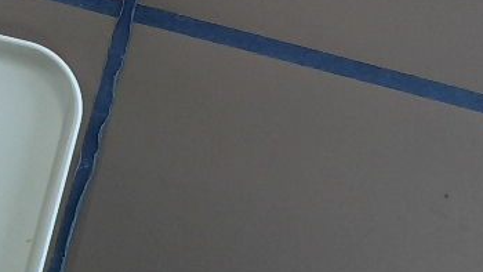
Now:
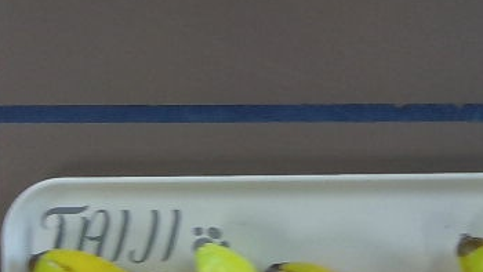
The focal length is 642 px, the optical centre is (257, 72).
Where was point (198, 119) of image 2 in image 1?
out of view
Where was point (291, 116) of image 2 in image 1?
out of view
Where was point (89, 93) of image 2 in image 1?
out of view
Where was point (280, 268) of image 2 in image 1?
out of view
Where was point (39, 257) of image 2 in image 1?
out of view
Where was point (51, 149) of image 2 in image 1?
out of view
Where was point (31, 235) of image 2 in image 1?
out of view
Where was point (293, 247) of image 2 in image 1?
out of view
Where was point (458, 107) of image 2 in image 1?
out of view
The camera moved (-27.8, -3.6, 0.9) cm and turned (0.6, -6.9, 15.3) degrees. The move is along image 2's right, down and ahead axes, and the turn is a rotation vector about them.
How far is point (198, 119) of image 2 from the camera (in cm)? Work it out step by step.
Match in image 1: out of view, so can't triangulate
Depth by eye ≈ 35.9 cm
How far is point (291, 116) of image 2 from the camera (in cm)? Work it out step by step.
Match in image 1: out of view, so can't triangulate
Depth by eye ≈ 35.5 cm
